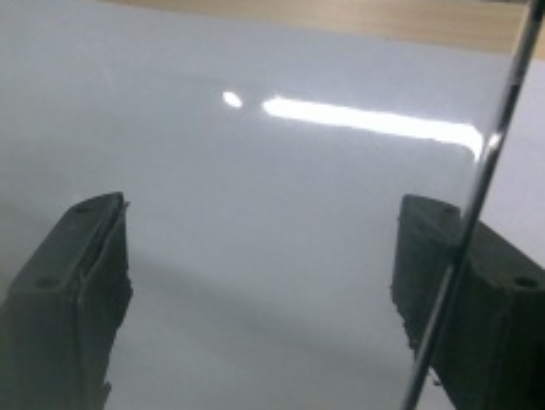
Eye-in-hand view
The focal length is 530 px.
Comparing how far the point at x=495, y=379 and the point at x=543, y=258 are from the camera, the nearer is the point at x=495, y=379.
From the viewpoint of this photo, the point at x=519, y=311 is 2.6 inches away.
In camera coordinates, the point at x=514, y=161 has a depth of 8.5 inches.
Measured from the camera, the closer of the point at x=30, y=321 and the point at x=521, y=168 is the point at x=30, y=321.
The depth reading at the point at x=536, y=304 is 2.6 inches.
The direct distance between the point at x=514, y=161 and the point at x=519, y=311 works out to 6.5 inches.
